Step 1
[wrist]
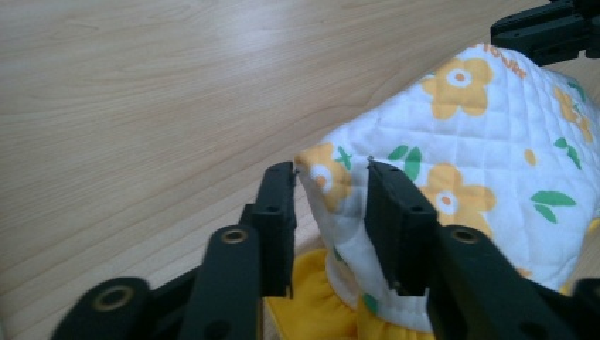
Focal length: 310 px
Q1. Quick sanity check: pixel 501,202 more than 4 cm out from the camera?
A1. yes

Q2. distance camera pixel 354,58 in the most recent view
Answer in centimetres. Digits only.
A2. 26.1

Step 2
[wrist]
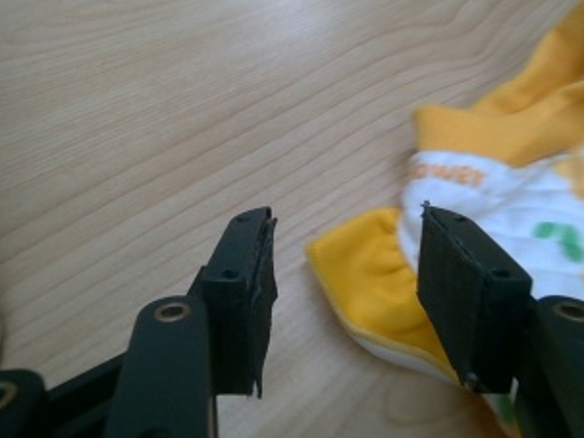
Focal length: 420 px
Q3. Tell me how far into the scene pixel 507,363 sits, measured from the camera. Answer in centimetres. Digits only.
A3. 7.2

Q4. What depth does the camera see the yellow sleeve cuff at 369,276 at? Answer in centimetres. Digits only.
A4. 13.9

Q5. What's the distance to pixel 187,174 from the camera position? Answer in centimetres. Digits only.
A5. 17.3

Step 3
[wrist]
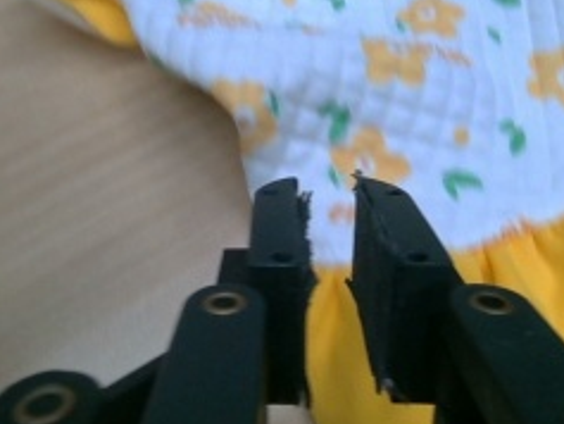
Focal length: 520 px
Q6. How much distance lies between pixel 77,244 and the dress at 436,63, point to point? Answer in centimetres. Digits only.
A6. 14.9

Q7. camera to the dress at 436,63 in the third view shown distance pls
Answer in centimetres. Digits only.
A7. 19.7

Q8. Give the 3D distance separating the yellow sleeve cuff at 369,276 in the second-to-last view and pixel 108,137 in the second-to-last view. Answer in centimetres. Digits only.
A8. 12.5

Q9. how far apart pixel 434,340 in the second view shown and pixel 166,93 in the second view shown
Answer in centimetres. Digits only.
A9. 15.3

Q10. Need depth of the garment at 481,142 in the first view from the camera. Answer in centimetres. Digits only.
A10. 10.0

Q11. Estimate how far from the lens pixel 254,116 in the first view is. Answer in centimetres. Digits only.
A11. 21.1

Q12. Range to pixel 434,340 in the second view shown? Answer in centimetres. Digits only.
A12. 12.3

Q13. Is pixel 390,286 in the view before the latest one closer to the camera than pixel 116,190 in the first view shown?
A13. yes

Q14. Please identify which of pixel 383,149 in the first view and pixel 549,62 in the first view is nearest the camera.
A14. pixel 383,149 in the first view

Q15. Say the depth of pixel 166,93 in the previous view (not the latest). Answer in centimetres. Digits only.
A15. 19.3

